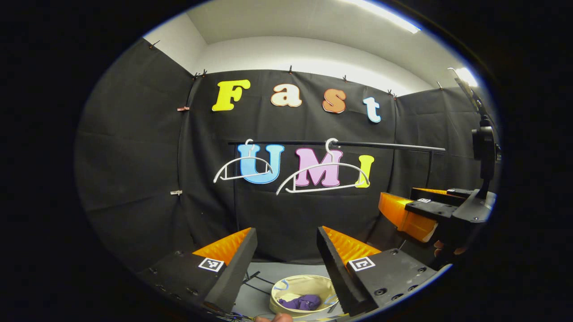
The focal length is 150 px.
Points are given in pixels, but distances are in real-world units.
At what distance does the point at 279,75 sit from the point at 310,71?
315mm

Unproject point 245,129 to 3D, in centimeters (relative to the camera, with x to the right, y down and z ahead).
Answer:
(-28.9, -27.4, 98.1)

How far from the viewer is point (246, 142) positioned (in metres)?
0.656

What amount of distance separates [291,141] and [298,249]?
3.568ft

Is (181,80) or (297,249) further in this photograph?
(297,249)

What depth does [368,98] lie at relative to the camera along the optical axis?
102.0 cm

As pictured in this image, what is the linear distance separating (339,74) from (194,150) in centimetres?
149.9

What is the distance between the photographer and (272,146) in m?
0.978

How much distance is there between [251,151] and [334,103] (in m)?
0.781

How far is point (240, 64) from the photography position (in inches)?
42.20

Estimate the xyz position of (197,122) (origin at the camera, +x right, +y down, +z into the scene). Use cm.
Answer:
(-69.9, -36.7, 92.9)

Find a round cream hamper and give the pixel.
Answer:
(299,287)

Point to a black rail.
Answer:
(385, 146)

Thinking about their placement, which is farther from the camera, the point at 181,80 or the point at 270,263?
the point at 270,263

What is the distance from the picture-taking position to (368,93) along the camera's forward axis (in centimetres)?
102.0

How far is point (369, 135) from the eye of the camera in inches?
40.53

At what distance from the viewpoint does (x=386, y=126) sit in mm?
1015

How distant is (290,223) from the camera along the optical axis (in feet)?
3.285
